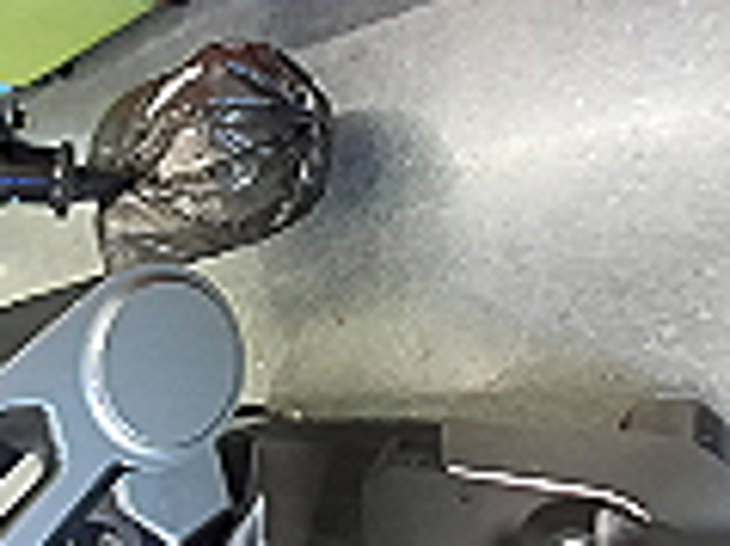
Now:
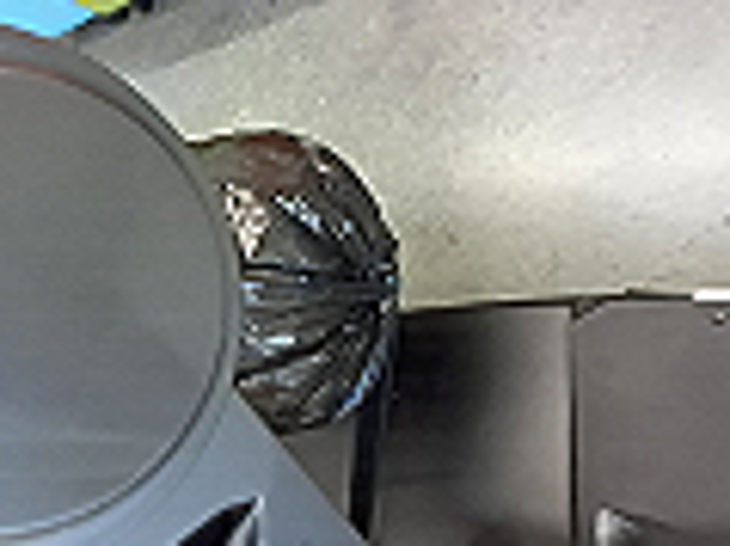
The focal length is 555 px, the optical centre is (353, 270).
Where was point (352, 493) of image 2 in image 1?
out of view
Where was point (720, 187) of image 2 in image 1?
[558, 283]
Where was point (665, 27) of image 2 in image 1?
[506, 121]
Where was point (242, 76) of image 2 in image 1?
hidden
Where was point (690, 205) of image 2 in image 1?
[533, 299]
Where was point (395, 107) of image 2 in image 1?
hidden
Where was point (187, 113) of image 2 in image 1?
hidden
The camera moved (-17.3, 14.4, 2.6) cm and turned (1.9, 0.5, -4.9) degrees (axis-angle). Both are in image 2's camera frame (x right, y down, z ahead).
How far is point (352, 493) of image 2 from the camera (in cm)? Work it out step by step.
Same point in image 1: out of view, so can't triangulate
Estimated depth ≈ 48.5 cm
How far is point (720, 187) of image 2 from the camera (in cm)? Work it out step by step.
Same point in image 1: (558, 283)
Lens distortion: small
Corrected for the turn = (558, 283) rotated by (-1.9, -0.5, 4.9) degrees = (550, 319)
Disparity in x = 550 - 720 = -170 px
Pixels from centre = 550 - 353 = 197 px
Depth = (focal length * move right - pixels from centre * move ahead) / disparity = (555 * (-17.3) - 197 * 2.6) / (-170) = (-9601.5 - 512.2) / (-170) = -10113.7 / (-170) = 59.5 cm
